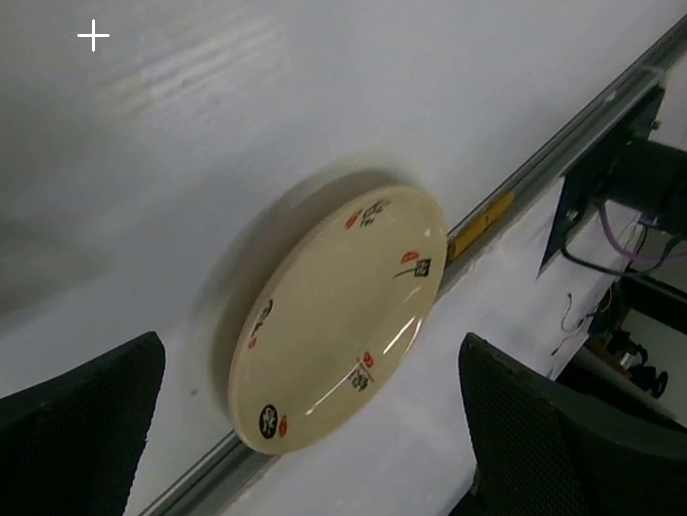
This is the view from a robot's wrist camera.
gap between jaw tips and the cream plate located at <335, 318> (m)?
0.12
